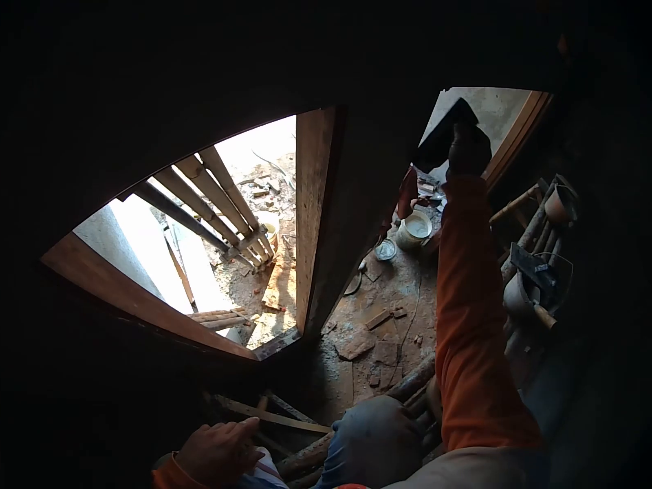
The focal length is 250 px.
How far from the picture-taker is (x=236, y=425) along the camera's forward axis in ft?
0.809

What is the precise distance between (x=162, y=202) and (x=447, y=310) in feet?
2.281

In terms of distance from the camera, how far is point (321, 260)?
0.538m

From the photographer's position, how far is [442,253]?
328mm

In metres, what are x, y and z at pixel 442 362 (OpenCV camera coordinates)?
(0.151, 0.147, 0.268)

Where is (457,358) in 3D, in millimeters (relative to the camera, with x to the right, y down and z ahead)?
(158, 132, 244)

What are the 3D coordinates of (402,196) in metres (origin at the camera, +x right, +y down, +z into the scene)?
(0.449, -0.279, 1.398)

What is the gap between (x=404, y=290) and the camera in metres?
2.426

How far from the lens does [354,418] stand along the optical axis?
0.294 m

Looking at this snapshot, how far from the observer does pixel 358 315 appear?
2.243 meters

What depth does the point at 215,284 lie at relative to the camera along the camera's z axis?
7.276 ft

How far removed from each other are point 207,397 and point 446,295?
718 mm

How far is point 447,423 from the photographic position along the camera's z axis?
0.189 m

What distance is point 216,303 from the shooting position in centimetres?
212.8

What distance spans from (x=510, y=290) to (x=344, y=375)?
5.491ft

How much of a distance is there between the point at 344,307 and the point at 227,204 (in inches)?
65.63
